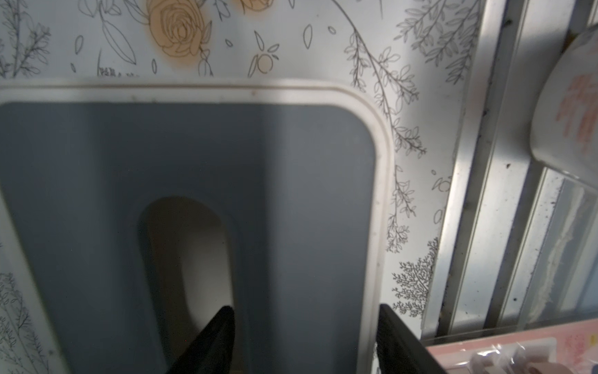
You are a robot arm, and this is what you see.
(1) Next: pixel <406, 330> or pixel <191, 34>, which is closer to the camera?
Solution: Of the two, pixel <406, 330> and pixel <191, 34>, the one nearest the camera is pixel <406, 330>.
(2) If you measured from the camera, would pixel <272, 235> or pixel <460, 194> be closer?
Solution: For pixel <272, 235> versus pixel <460, 194>, closer to the camera is pixel <272, 235>.
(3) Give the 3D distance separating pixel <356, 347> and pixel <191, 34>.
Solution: The real-world distance between pixel <356, 347> and pixel <191, 34> is approximately 14.0 centimeters.
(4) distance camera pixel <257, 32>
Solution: As far as I can tell, pixel <257, 32> is 10.7 centimeters from the camera.
